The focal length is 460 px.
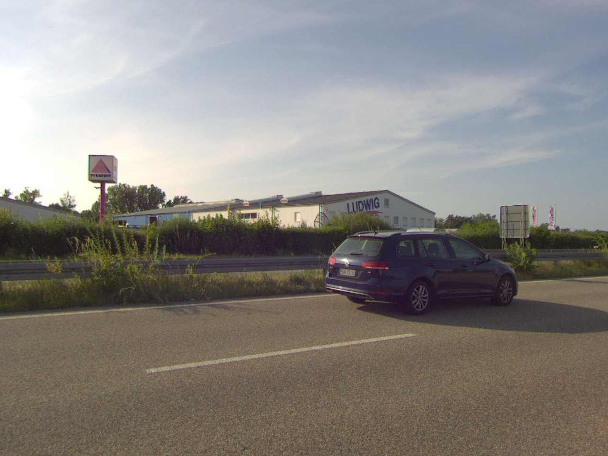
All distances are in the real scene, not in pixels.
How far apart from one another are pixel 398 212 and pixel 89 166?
50112 mm

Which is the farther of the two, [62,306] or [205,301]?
[205,301]

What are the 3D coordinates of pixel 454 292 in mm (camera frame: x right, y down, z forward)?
(2838, 1197, 9281)

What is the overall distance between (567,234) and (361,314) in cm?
5746

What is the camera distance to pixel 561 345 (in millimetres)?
6618

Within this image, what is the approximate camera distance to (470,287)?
9675 millimetres

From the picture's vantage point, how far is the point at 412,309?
8.88 metres

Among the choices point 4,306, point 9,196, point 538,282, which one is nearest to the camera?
point 4,306

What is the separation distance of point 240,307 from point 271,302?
0.83 meters

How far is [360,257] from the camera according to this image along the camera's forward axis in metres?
8.03

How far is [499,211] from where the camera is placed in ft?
134

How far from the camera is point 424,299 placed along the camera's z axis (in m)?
8.89

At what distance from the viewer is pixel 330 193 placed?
68.2 meters

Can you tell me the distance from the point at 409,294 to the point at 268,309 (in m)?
2.57

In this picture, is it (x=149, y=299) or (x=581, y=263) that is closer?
(x=149, y=299)

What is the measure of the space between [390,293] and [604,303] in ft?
17.6

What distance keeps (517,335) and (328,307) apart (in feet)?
10.1

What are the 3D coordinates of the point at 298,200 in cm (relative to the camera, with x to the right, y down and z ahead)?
(-95, -357, 6308)

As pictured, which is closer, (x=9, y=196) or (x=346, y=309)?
(x=346, y=309)

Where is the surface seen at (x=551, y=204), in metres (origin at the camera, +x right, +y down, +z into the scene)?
(37.30, -3.40, 75.64)

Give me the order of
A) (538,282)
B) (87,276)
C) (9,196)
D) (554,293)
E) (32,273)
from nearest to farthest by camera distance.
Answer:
(32,273) → (87,276) → (554,293) → (538,282) → (9,196)

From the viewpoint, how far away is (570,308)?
9.72 metres

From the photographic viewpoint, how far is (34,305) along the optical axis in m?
7.71
